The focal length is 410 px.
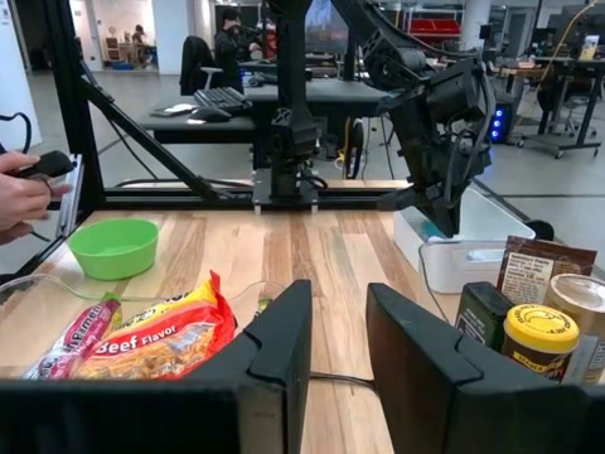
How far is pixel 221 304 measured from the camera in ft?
0.995

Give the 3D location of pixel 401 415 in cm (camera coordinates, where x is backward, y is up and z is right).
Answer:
(-8.0, -3.7, 1.9)

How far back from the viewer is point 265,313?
0.268ft

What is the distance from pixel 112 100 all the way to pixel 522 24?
5.304 m

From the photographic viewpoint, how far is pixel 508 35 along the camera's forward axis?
477.0cm

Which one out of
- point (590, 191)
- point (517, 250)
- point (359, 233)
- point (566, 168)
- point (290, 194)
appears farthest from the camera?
point (566, 168)

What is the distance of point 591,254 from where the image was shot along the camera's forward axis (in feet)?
1.300

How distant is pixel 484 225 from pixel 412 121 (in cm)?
20.3

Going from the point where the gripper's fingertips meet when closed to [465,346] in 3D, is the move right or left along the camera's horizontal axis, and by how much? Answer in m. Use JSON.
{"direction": "right", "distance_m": 0.017}

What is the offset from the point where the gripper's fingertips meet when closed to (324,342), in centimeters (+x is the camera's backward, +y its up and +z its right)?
(-34.4, -10.9, 1.4)

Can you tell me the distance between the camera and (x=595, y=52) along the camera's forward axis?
12.674 ft

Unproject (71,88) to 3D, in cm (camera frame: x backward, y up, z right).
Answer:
(-67.9, 23.0, -38.5)

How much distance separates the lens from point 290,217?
0.764 metres

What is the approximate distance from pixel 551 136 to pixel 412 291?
514.2 cm

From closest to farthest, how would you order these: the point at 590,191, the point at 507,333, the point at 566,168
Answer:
1. the point at 507,333
2. the point at 590,191
3. the point at 566,168

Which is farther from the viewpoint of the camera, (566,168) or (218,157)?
(566,168)

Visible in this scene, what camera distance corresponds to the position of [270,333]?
0.240 ft

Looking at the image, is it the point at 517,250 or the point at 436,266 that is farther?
the point at 436,266

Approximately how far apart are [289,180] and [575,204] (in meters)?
3.286

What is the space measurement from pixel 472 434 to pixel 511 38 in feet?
18.876

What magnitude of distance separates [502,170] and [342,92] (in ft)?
10.521

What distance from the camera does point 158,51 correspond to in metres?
5.141

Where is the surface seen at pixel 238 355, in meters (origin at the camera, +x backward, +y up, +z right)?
(-0.065, -0.020, -0.010)

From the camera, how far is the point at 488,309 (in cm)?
37.2

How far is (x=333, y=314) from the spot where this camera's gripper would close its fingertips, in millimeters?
401

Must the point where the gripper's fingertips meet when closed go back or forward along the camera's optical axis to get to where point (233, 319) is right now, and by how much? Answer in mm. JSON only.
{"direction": "forward", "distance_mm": 180}

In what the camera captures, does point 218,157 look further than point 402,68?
Yes
